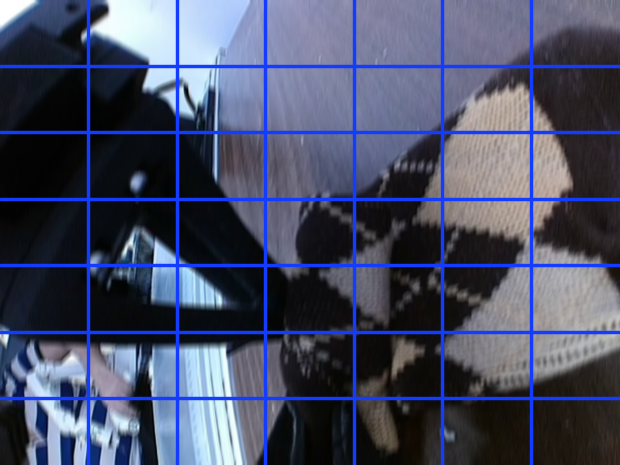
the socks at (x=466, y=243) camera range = 7.0 centimetres
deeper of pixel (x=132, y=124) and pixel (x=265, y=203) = pixel (x=265, y=203)
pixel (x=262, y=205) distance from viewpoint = 19.4 centimetres
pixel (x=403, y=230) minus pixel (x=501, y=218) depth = 2.4 centimetres
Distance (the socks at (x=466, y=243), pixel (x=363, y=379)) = 4.2 centimetres
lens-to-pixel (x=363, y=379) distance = 7.7 centimetres
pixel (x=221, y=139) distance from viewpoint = 31.6 centimetres
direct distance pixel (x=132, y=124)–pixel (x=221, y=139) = 26.6 centimetres
